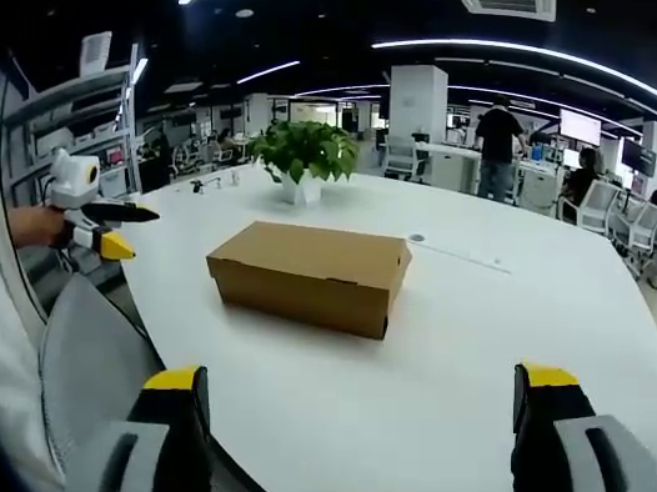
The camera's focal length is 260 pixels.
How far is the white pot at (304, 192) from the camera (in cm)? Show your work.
Actual size ~ 13.5 cm
Edge pixels: (284, 190), (321, 185)
Size in pixels = sqrt((321 - 284)**2 + (190 - 185)**2) = 37 px
Depth = focal length * actual size / size in pixels = 260 * 13.5 / 37 = 94.9 cm
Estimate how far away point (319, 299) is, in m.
0.351
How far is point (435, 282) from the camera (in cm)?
48.7
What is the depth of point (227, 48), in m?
3.272
